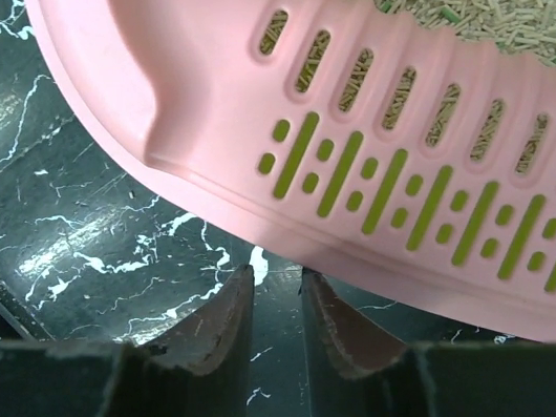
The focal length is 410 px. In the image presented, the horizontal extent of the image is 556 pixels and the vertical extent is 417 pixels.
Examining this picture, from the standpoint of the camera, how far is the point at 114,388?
4.0 cm

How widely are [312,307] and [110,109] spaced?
7.7 centimetres

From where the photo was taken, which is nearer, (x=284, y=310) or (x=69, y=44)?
(x=69, y=44)

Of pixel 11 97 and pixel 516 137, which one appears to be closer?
pixel 516 137

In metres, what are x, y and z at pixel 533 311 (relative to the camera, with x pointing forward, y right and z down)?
(0.114, 0.073, 0.029)

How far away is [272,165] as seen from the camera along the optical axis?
0.367 feet

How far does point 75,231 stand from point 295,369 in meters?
0.163

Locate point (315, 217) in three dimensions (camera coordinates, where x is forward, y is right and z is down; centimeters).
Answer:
(11.4, 1.0, 0.3)

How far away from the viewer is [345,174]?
0.361 feet

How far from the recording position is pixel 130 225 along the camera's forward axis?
0.242 m

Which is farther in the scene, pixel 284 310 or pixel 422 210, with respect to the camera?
pixel 284 310

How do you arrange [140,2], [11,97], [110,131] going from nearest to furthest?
1. [140,2]
2. [110,131]
3. [11,97]

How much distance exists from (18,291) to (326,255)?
0.256 meters

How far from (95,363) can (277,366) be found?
0.245 m

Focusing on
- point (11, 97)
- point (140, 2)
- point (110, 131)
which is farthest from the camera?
point (11, 97)

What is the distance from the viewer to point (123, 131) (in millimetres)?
110

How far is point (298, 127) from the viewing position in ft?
0.356

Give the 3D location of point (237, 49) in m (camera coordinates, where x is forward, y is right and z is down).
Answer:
(0.103, -0.010, -0.039)

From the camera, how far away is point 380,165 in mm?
108

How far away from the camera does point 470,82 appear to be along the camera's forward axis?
0.336ft

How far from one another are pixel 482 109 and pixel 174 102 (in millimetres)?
77

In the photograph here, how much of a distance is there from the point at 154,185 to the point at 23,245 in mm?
189

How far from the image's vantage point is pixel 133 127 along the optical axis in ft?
0.352
